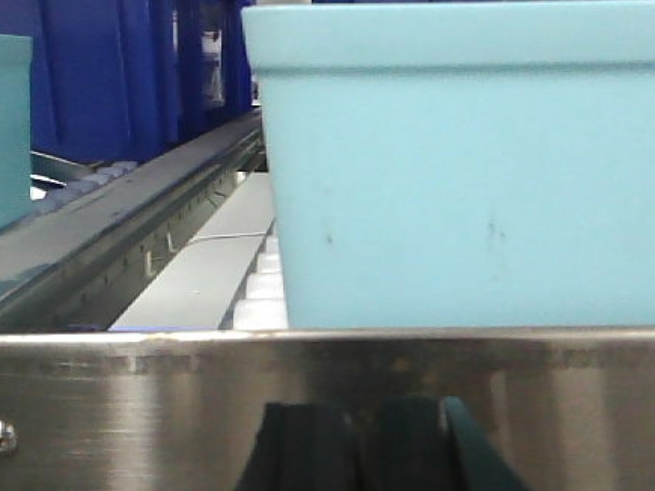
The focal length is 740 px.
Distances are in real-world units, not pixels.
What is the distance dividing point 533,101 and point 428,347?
0.266 feet

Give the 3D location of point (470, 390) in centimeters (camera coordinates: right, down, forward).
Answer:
(4.4, 4.4, 22.5)

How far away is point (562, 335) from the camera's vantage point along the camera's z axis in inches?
8.79

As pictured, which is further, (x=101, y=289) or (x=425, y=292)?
(x=101, y=289)

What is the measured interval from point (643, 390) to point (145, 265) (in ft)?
1.020

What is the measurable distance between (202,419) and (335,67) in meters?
0.111

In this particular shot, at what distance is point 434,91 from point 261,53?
0.053 meters

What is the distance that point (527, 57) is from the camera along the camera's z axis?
21.5cm

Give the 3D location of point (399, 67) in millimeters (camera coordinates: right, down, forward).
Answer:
(21, -53, 219)

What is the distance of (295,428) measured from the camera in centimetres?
10.2

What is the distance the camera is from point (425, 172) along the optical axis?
0.232 m

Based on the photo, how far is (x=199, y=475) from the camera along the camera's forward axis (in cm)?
22.3

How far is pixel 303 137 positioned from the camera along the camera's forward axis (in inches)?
9.13

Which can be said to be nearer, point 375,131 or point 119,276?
point 375,131

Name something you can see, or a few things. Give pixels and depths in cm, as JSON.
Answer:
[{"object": "pale turquoise bin", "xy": [539, 164], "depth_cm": 22.9}]

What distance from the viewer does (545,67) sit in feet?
0.714

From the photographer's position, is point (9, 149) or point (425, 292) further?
point (9, 149)

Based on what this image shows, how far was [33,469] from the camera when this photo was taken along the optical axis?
0.725 ft
